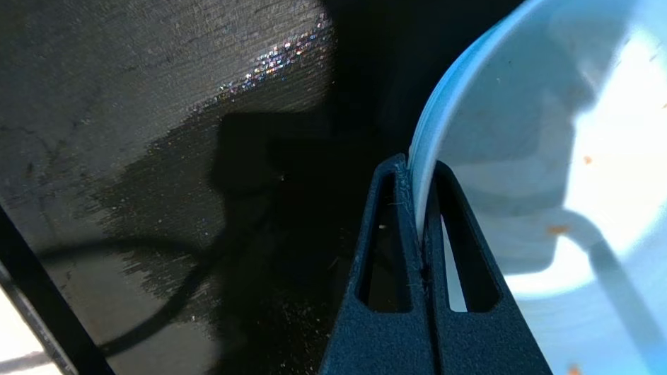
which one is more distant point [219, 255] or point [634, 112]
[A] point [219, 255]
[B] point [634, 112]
[A] point [219, 255]
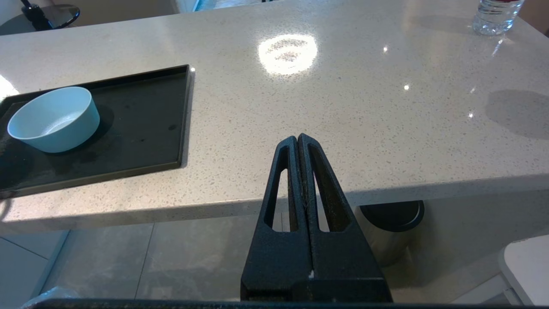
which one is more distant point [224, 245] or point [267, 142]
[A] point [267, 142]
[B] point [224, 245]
[B] point [224, 245]
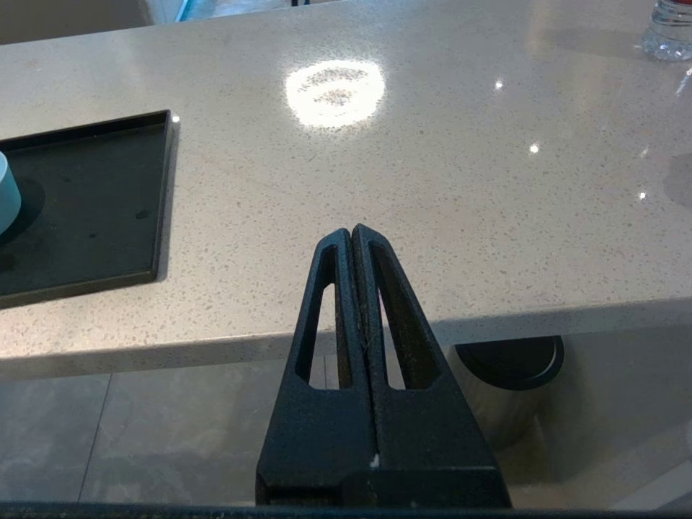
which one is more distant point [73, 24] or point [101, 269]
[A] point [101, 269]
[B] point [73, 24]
[B] point [73, 24]
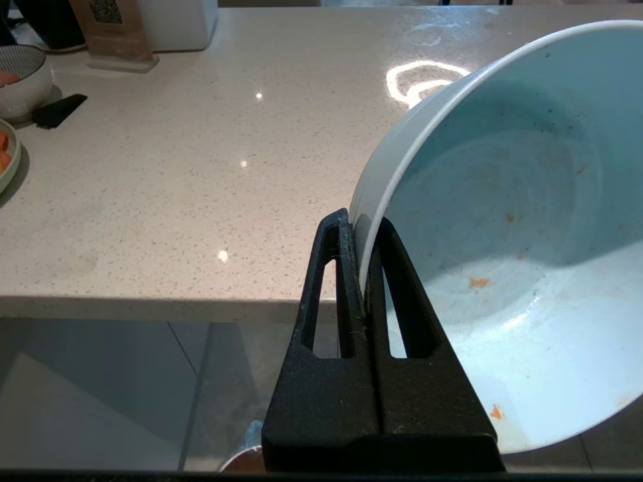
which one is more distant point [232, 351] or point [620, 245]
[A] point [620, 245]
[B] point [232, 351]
[B] point [232, 351]
